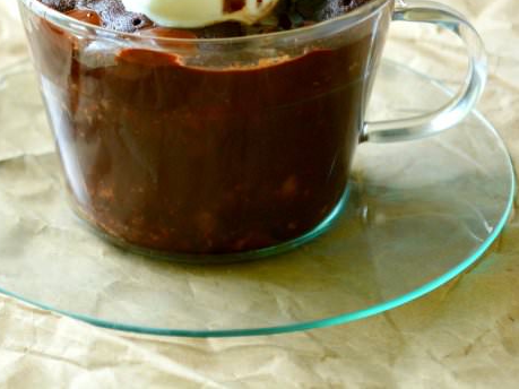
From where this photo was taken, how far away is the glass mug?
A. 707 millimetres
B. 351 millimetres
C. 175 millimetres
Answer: B
